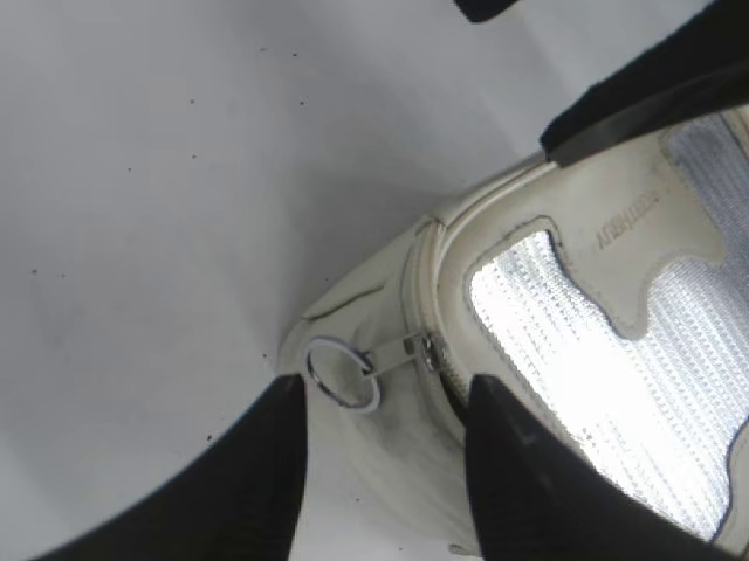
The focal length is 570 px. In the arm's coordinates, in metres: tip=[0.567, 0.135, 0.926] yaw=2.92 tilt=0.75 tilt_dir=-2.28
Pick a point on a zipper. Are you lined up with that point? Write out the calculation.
Zipper: pixel (410, 352)
Where the gripper would land if lowered vertically: (239, 426)
Error right in the picture ~ 0.021 m
Error up in the picture ~ 0.020 m
Picture right, in the arm's axes = (cos(yaw), sin(yaw)) = (cos(2.92), sin(2.92)) = (-0.976, 0.220)
Picture up, in the arm's axes = (-sin(yaw), cos(yaw)) = (-0.220, -0.976)
Move = error right * picture right + error up * picture up = 0.021 * (-0.976, 0.220) + 0.020 * (-0.220, -0.976) = (-0.025, -0.015) m
New position = tip + move = (0.567, 0.135) + (-0.025, -0.015) = (0.542, 0.120) m
Length of the move = sqrt((-0.025)**2 + (-0.015)**2) = 0.029 m
Lined up (within 0.02 m)? 0.029 >= 0.02, so no
